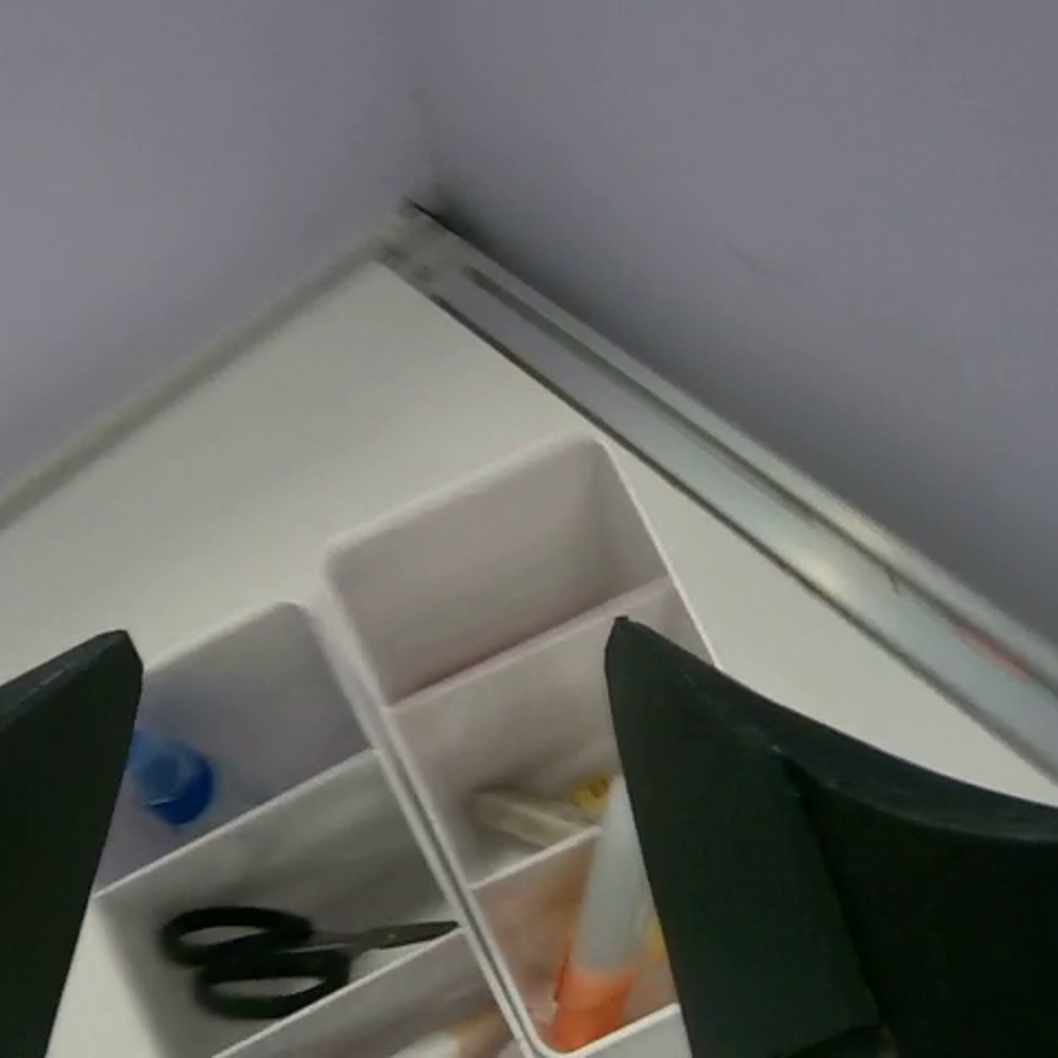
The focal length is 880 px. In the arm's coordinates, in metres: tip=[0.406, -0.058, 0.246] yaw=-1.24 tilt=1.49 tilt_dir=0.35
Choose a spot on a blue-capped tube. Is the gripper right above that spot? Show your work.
Blue-capped tube: at (166, 776)
Spot straight below the gripper: (509, 851)
Offset right in the image ≈ -0.097 m
Offset up in the image ≈ 0.023 m
Image right, in the arm's axes = (cos(yaw), sin(yaw)) = (cos(-1.24), sin(-1.24)) = (0.325, -0.946)
Image up, in the arm's axes = (-sin(yaw), cos(yaw)) = (0.946, 0.325)
Move = offset right × image right + offset up × image up = -0.097 × (0.325, -0.946) + 0.023 × (0.946, 0.325) = (-0.010, 0.099) m
Target = tip + move = (0.406, -0.058) + (-0.010, 0.099) = (0.396, 0.041) m
Length of the move = √((-0.010)² + 0.099²) = 0.100 m
Lined up (within 0.02 m)? 0.100 ≥ 0.02, so no
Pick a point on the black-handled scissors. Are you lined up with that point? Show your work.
Black-handled scissors: at (289, 955)
Spot straight below the gripper: (509, 851)
Offset right in the image ≈ -0.069 m
Offset up in the image ≈ -0.023 m
Image right, in the arm's axes = (cos(yaw), sin(yaw)) = (cos(-1.24), sin(-1.24)) = (0.325, -0.946)
Image up, in the arm's axes = (-sin(yaw), cos(yaw)) = (0.946, 0.325)
Move = offset right × image right + offset up × image up = -0.069 × (0.325, -0.946) + (-0.023) × (0.946, 0.325) = (-0.044, 0.058) m
Target = tip + move = (0.406, -0.058) + (-0.044, 0.058) = (0.362, 0.000) m
Length of the move = √((-0.044)² + 0.058²) = 0.073 m
Lined up (within 0.02 m)? 0.073 ≥ 0.02, so no
